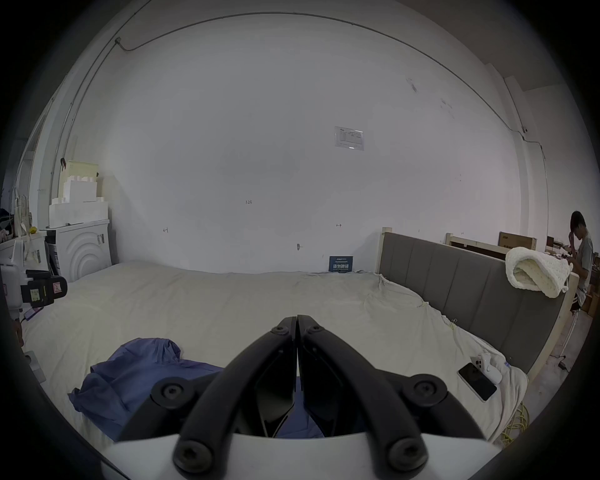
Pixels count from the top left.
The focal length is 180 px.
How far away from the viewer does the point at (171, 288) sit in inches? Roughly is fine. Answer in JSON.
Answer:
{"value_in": 30}
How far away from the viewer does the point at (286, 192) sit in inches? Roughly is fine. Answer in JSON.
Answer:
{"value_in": 44}
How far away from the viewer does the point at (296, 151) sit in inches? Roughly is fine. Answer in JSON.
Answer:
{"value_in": 43}
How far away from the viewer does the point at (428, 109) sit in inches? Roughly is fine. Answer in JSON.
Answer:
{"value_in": 44}
